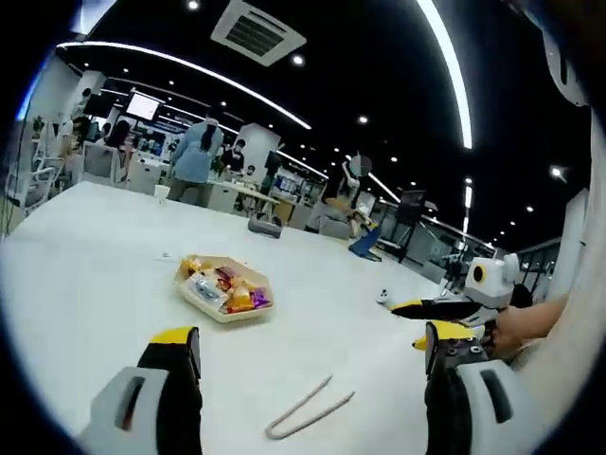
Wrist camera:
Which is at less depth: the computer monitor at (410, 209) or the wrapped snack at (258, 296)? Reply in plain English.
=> It looks like the wrapped snack is nearer.
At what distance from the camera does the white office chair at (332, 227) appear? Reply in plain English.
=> Roughly 178 centimeters.
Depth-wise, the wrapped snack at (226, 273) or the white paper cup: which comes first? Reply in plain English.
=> That's the wrapped snack.
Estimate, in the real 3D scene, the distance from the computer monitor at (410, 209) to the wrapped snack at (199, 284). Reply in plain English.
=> They're about 211 centimeters apart.
